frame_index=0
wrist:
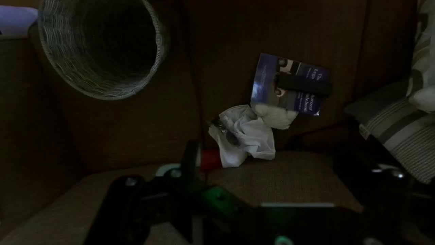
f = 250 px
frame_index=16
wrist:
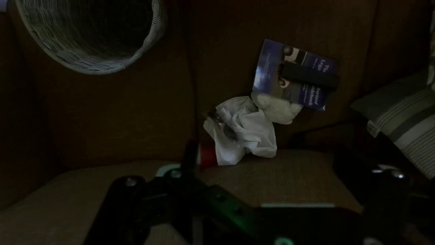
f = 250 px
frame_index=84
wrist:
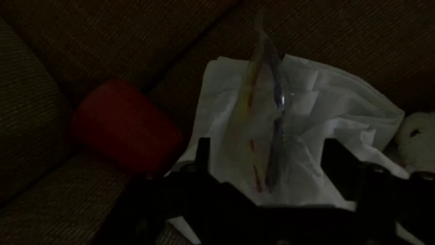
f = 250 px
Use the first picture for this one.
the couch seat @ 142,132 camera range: 94.7cm
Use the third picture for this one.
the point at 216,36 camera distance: 26.0cm
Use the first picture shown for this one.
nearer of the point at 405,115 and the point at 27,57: the point at 405,115
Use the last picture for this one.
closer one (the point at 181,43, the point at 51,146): the point at 51,146
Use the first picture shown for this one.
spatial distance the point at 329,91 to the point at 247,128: 28.0cm
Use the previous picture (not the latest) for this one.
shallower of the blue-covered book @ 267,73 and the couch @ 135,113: the blue-covered book
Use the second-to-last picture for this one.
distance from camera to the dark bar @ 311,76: 72.1cm
